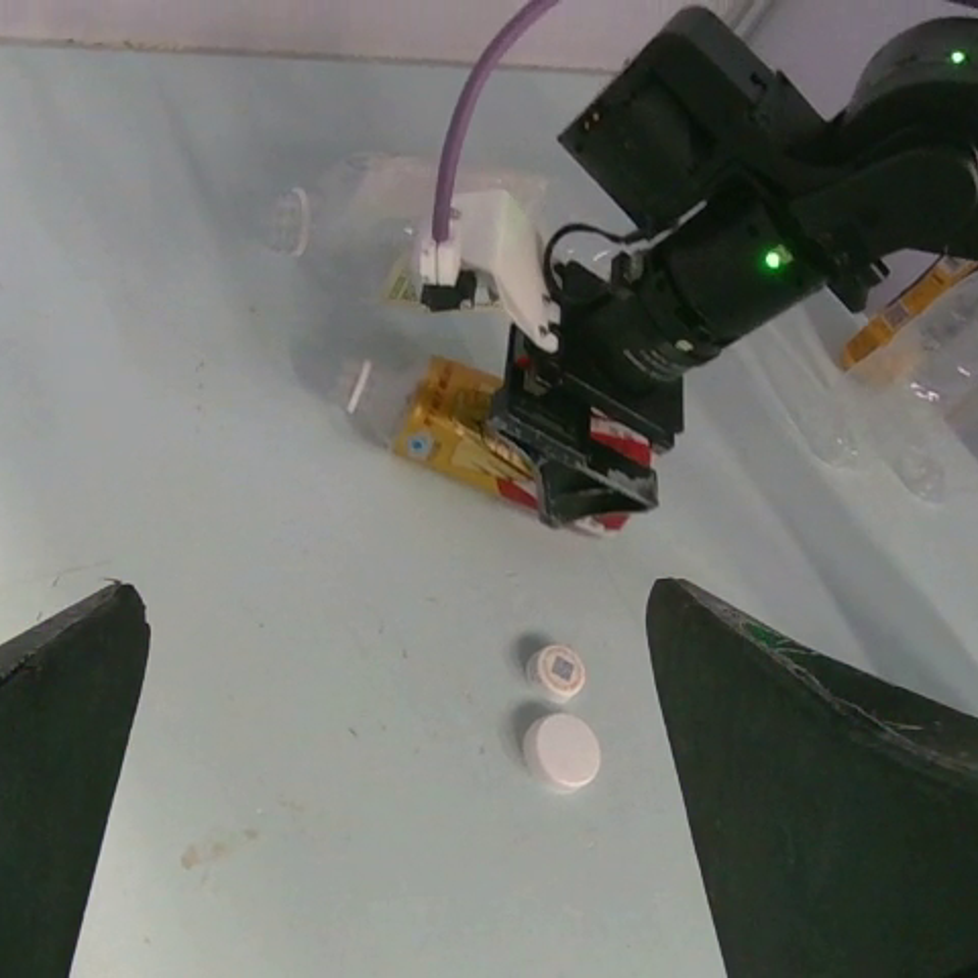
**How long is a straight line from the fingertips to the caps at [561, 752] in mm?**
It measures 331 millimeters.

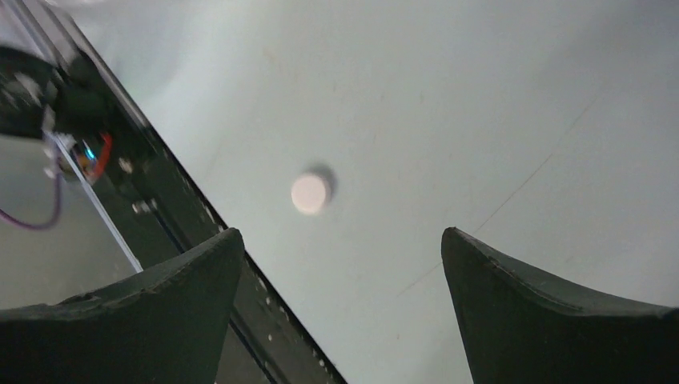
**How long is a straight line from the fingertips to the white bottle cap at [310, 193] in mm?**
It measures 209 millimeters.

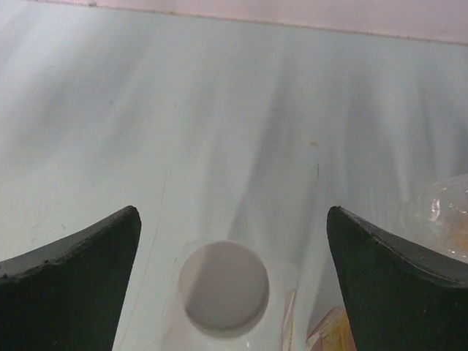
**How long is a straight line from the fingertips to the brown-drink bottle at [333, 334] in mm?**
It measures 154 millimeters.

